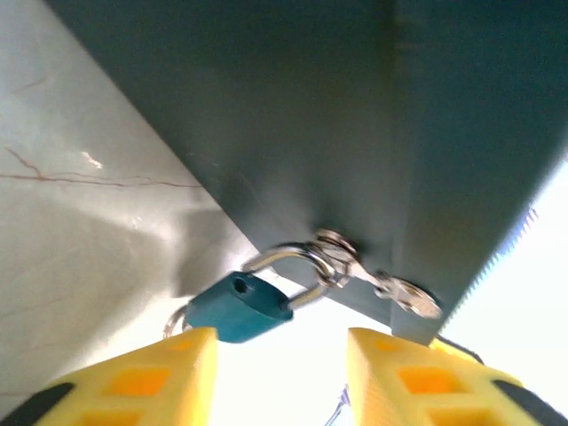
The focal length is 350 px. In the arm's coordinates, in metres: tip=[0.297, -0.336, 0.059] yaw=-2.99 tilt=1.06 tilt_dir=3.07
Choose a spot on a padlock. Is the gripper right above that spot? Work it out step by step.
Padlock: pixel (240, 308)
Spot straight below the gripper: (242, 325)
Gap right in the image ≈ 0.000 m
Gap up in the image ≈ 0.007 m
Image right, in the arm's axes = (cos(yaw), sin(yaw)) = (cos(-2.99), sin(-2.99)) = (-0.989, -0.151)
Image up, in the arm's axes = (-sin(yaw), cos(yaw)) = (0.151, -0.989)
Move = gap right × image right + gap up × image up = 0.000 × (-0.989, -0.151) + 0.007 × (0.151, -0.989) = (0.001, -0.007) m
Target = tip + move = (0.297, -0.336) + (0.001, -0.007) = (0.298, -0.343) m
Distance to move = √(0.001² + (-0.007)²) = 0.007 m
Lined up (within 0.02 m)? 0.007 < 0.02, so yes
